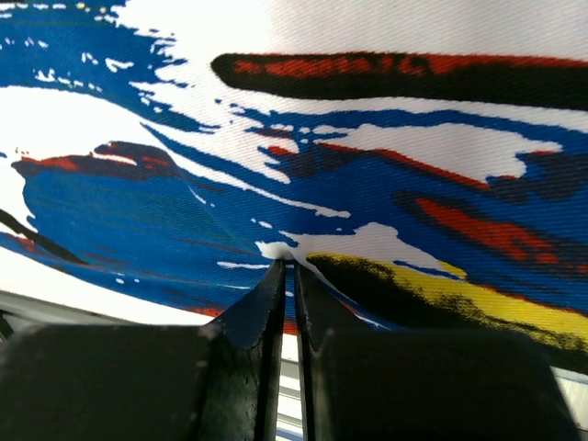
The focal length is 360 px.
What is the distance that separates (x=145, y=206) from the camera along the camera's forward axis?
0.162 metres

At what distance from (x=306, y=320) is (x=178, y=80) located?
92 mm

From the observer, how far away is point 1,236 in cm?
21.3

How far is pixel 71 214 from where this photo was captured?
185 mm

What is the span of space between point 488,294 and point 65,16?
6.98 inches

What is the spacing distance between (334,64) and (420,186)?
44 millimetres

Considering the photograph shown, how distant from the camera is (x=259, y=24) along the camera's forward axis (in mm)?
104

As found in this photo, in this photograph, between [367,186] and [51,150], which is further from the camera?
[51,150]

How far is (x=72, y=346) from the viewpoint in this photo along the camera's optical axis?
0.108ft

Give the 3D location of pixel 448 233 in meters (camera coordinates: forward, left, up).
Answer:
(0.112, -0.048, -0.004)

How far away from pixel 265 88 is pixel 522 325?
0.373ft

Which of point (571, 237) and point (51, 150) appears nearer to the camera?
point (571, 237)

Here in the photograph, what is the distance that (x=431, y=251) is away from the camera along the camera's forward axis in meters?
0.117

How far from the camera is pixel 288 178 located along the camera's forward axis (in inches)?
4.87

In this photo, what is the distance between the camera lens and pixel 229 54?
0.368ft

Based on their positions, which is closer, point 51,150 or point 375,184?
point 375,184

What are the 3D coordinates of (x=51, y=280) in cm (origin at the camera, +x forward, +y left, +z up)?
(27.7, 18.9, -4.7)
